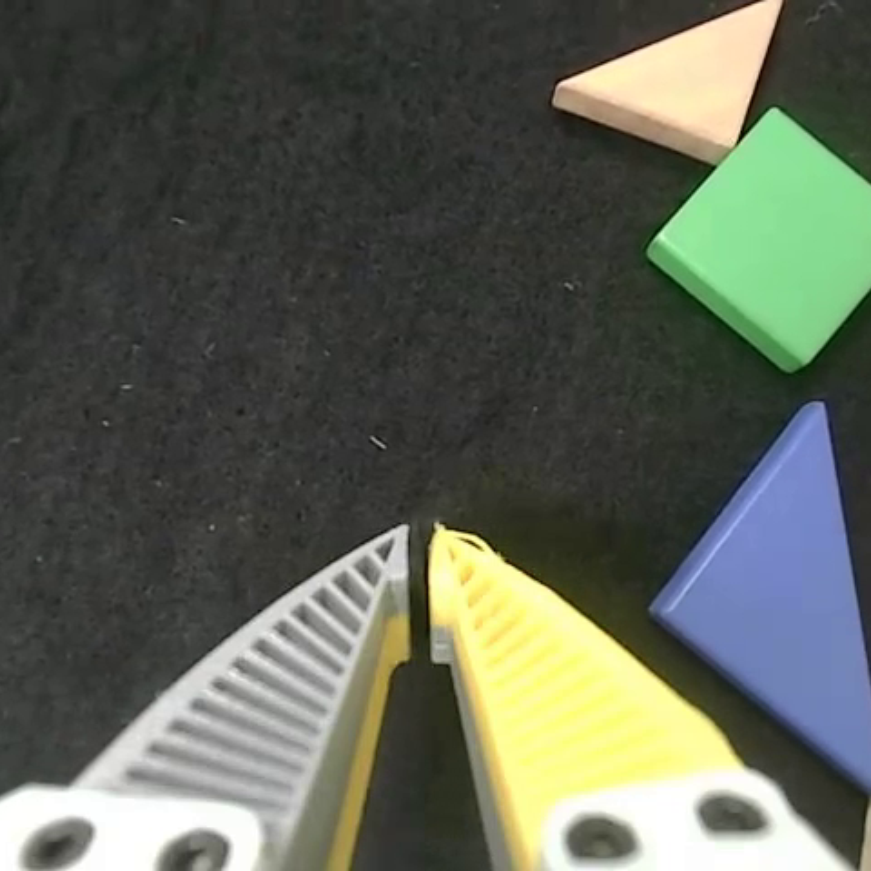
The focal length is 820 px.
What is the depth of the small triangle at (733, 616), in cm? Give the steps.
True size ≈ 3.2 cm
Opposite edges: (666, 627), (856, 596)
Size in the image = √((856 − 666)² + (627 − 596)²) = 193 px
Depth = focal length × true size / size in the image = 820 × 3.2 / 193 = 13.6 cm
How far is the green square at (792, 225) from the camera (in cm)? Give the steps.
True size ≈ 3.5 cm
Opposite edges: (719, 315), (844, 164)
Size in the image = √((844 − 719)² + (315 − 164)²) = 196 px
Depth = focal length × true size / size in the image = 820 × 3.5 / 196 = 14.6 cm
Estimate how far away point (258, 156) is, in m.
0.151
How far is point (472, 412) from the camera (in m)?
0.145
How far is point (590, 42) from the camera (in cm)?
15.8
